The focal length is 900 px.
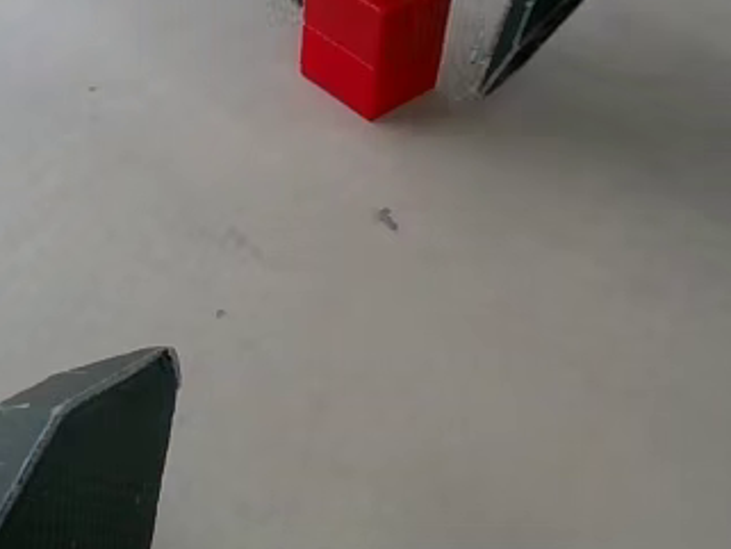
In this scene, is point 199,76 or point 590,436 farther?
point 199,76

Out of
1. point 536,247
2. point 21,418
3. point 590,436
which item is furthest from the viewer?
point 536,247

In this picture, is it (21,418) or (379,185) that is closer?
(21,418)

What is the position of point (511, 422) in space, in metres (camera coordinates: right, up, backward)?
(0.032, -0.032, -0.192)

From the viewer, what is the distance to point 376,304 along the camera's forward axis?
214 millimetres

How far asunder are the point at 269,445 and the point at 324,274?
5.1cm

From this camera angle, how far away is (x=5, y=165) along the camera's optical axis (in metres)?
0.24

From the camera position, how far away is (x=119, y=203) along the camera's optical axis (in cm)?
23.1

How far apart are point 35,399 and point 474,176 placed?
0.18m

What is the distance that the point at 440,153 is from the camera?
0.26m

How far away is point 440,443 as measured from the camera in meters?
0.19

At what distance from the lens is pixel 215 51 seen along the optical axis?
0.28 metres

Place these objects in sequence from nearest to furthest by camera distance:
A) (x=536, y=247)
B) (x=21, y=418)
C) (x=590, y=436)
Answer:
(x=21, y=418), (x=590, y=436), (x=536, y=247)

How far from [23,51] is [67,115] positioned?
0.114ft

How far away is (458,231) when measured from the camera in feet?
0.77

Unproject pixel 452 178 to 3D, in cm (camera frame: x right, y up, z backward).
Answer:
(2.4, 2.6, -24.9)

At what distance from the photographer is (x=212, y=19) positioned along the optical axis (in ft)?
0.96

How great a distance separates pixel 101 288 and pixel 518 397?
3.88 inches

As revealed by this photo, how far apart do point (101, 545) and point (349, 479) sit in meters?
0.10

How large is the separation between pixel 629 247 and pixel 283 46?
12.5 centimetres

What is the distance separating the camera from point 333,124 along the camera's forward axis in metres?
0.26

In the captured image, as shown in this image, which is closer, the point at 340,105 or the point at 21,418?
the point at 21,418

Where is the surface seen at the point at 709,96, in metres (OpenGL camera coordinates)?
(0.112, 0.058, -0.289)
